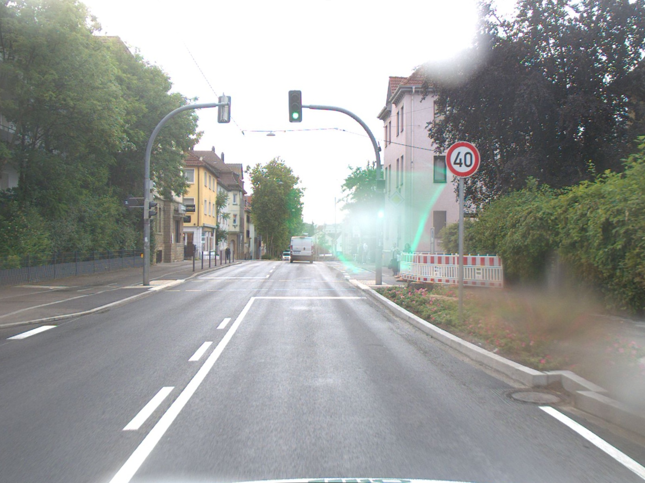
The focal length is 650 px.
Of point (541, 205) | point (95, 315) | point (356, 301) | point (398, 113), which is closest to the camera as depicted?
point (95, 315)

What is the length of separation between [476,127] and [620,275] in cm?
1233

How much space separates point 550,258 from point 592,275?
3811 mm

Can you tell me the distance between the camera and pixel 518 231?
57.1 ft

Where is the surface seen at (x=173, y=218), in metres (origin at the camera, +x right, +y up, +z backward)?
(-11.40, 1.66, -50.05)

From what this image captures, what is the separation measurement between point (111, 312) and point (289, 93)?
35.6ft

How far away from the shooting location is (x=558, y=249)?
14401 mm

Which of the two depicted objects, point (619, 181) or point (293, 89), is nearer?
point (619, 181)

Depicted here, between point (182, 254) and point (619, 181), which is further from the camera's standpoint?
point (182, 254)

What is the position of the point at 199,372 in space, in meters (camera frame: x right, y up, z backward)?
(-1.36, -1.39, -7.24)

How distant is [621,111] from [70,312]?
17216mm

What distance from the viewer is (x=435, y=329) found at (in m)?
10.6

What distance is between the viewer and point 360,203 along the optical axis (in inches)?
2660

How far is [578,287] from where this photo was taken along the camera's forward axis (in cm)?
1433

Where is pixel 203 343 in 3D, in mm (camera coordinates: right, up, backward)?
(-1709, -1397, -9367)

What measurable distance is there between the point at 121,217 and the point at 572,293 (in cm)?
2763

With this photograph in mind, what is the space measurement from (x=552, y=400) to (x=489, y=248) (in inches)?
586

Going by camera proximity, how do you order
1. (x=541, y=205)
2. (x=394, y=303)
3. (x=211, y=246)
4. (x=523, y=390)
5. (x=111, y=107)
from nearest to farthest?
(x=523, y=390) → (x=394, y=303) → (x=541, y=205) → (x=111, y=107) → (x=211, y=246)

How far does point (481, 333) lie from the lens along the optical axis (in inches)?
382

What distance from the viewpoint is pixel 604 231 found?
12.7 meters

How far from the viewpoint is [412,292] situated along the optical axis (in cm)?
1641

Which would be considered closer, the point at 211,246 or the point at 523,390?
the point at 523,390

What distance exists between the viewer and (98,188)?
33.9 m
